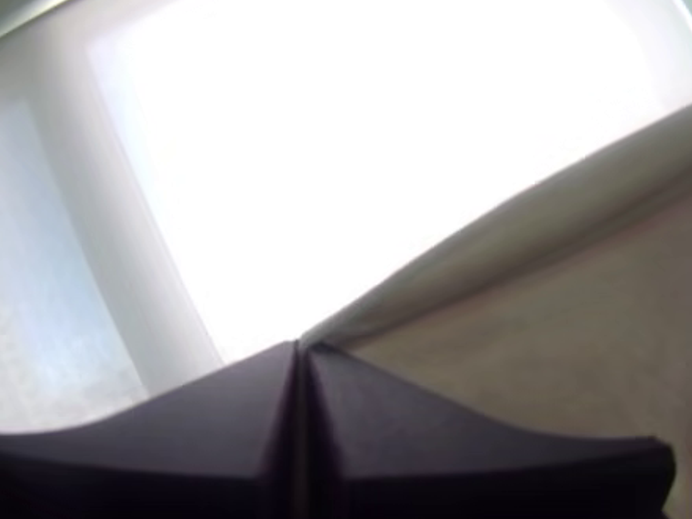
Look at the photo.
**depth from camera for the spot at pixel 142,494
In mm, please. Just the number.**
39

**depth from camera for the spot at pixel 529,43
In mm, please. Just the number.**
939

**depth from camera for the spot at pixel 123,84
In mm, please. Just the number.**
913

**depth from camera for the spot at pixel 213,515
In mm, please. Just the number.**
40

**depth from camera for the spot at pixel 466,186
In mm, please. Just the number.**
921

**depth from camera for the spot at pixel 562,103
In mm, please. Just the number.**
932

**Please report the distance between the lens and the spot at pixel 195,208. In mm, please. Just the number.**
911

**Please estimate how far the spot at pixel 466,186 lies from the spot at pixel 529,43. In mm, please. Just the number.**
317

